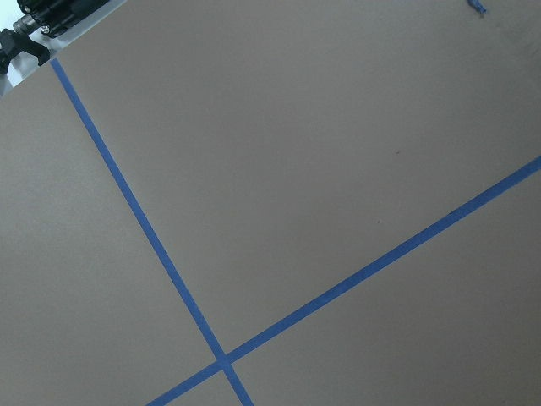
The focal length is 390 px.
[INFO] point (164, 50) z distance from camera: 44.0 cm
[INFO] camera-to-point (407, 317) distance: 37.1 cm
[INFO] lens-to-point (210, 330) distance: 40.3 cm
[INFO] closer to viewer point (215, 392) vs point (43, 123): point (215, 392)
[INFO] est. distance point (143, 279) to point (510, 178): 37.9 cm
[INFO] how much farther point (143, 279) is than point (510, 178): 5.6 cm
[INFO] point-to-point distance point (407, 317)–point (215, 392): 20.4 cm
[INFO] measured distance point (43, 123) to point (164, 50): 16.9 cm
